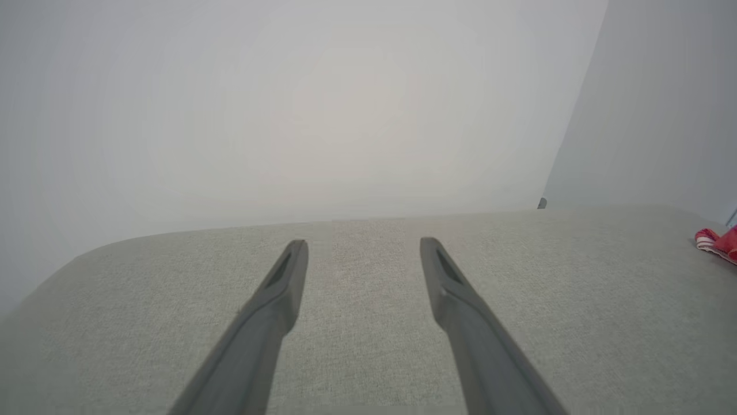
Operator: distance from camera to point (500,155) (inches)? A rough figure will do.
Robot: 26 in
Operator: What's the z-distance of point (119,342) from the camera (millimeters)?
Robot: 239 mm
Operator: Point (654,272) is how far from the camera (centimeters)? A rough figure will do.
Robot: 32 cm
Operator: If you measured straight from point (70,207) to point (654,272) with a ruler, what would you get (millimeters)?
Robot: 944 mm
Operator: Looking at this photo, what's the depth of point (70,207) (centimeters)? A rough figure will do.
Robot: 52 cm
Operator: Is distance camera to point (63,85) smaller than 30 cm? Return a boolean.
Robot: false
